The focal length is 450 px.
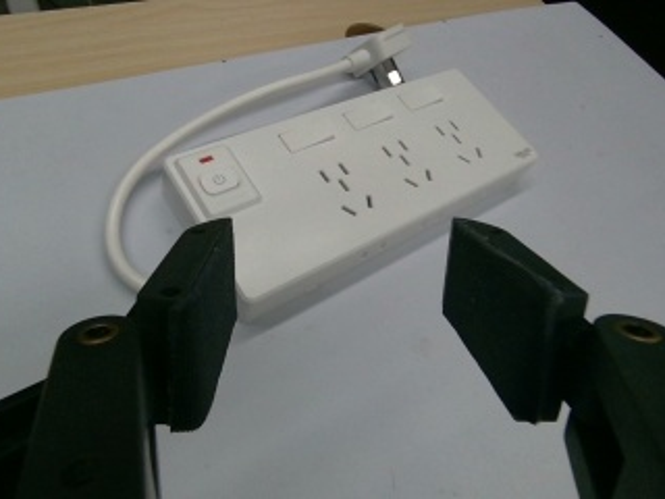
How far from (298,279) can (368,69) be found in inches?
6.78

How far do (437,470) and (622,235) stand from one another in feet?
0.699

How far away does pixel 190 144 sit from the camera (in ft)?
0.825

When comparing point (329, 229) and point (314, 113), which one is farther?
point (314, 113)

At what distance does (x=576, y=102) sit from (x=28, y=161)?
0.396m

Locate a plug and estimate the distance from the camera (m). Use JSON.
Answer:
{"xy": [381, 57], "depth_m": 0.293}

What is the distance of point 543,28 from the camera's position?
0.430 meters

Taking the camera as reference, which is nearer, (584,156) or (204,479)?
(204,479)

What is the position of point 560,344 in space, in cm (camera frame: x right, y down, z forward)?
(3.9, 1.6, 7.8)

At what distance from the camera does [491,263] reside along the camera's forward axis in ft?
0.301

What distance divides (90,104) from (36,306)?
12.3cm

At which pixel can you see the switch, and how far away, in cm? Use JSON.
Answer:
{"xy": [219, 181], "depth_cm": 21.3}

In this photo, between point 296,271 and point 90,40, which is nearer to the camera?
point 296,271

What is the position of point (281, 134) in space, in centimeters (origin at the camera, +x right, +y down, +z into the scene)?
(-2.8, -6.2, 24.2)

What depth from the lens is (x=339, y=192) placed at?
0.234 m

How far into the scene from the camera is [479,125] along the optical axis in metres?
0.290

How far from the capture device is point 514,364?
8.6cm

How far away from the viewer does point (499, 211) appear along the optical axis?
0.291 m

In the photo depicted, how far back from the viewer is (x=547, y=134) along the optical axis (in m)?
0.346
